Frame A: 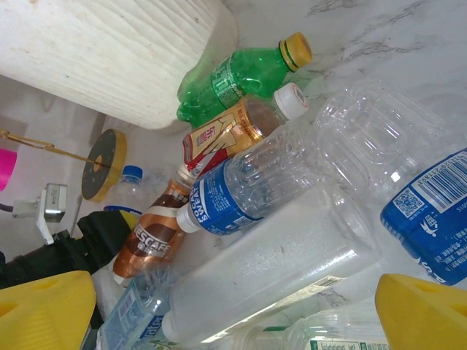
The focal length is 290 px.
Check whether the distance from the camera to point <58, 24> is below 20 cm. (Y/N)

N

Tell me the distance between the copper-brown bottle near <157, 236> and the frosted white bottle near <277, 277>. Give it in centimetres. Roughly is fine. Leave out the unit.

18

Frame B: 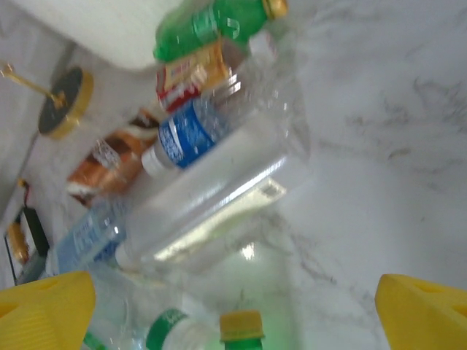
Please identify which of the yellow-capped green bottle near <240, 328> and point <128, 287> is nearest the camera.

yellow-capped green bottle near <240, 328>

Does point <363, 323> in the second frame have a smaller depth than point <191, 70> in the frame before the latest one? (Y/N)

Y

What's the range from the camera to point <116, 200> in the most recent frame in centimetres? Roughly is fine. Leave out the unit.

33

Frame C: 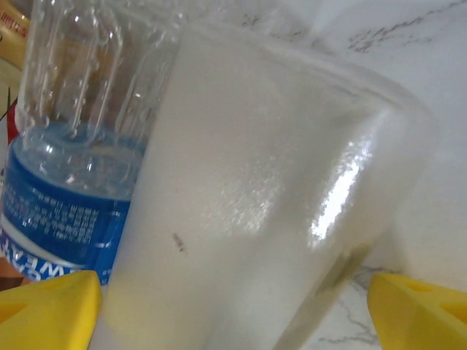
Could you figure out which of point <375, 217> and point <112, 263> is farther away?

point <112, 263>

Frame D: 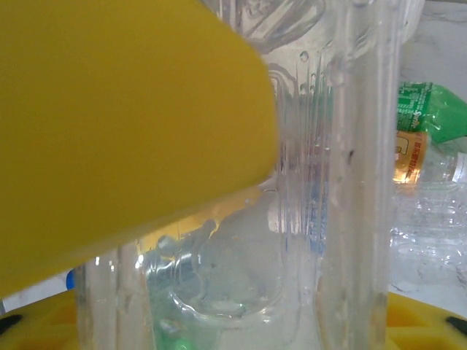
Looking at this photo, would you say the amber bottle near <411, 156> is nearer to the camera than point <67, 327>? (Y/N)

N

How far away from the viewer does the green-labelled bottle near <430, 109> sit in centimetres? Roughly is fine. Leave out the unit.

26

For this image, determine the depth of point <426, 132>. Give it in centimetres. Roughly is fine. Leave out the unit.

25

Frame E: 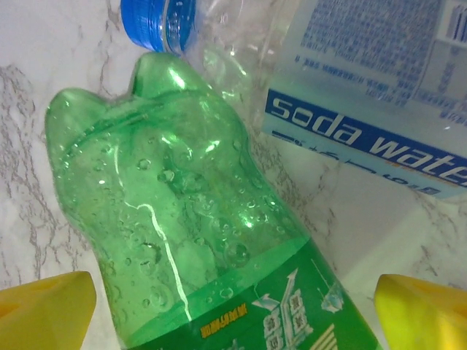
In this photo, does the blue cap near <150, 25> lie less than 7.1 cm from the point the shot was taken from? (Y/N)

N

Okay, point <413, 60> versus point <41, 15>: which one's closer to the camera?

point <413, 60>

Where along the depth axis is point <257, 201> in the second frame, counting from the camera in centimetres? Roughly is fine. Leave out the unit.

23

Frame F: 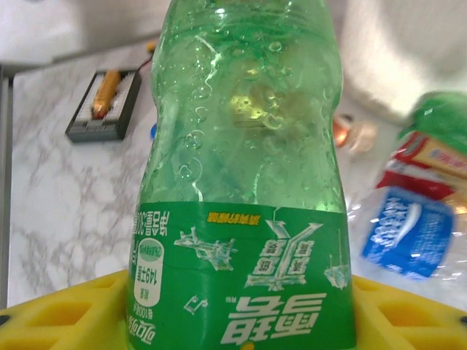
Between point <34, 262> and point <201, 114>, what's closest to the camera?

point <201, 114>

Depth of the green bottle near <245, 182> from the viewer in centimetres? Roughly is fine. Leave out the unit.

6

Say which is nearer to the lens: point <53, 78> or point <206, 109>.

point <206, 109>

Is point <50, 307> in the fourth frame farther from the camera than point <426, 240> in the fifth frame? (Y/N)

N

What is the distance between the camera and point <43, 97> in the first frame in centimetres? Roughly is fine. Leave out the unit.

68

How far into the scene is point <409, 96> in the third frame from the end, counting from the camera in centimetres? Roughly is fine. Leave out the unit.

26

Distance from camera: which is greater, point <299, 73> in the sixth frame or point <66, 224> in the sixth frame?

point <66, 224> in the sixth frame

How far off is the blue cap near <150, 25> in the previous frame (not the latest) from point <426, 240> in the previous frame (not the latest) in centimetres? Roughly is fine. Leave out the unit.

14

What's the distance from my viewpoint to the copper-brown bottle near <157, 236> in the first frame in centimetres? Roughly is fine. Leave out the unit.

33

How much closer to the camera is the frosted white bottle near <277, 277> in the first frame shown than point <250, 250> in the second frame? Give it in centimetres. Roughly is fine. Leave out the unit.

6

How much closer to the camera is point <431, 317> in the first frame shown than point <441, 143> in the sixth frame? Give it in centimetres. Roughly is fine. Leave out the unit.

18

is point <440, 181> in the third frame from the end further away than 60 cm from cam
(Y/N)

N

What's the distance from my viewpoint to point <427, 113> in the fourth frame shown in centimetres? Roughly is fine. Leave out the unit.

26

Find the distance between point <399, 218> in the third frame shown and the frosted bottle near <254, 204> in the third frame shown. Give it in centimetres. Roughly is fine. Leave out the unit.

5

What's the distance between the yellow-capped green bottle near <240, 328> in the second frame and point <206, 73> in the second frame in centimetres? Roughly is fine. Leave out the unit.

23

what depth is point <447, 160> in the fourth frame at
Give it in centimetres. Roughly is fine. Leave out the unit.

23

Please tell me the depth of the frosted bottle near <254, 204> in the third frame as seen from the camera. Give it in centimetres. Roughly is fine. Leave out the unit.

10

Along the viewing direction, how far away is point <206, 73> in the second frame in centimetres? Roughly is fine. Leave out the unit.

28

